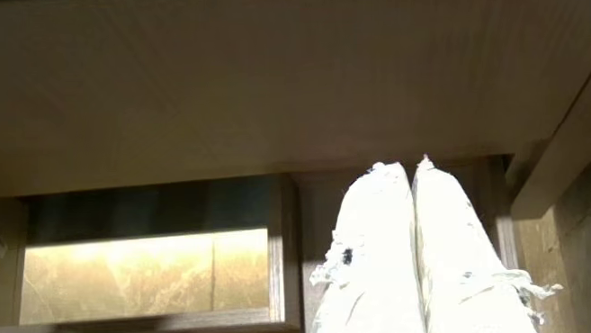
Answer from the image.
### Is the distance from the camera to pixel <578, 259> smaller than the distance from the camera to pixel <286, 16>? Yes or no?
No

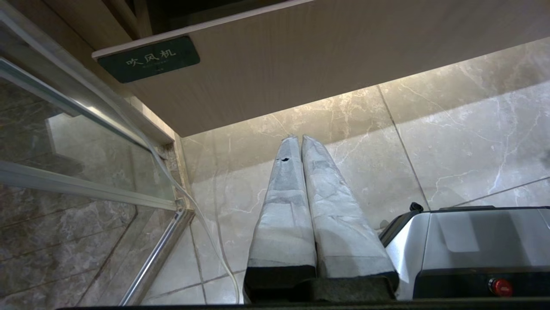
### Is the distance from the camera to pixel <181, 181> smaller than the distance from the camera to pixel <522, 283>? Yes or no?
No

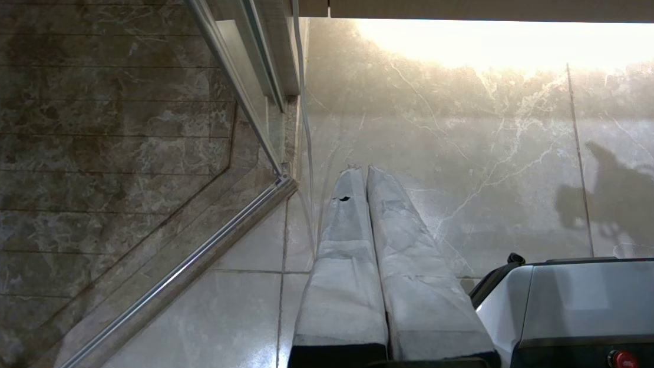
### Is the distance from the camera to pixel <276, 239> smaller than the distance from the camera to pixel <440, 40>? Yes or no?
Yes

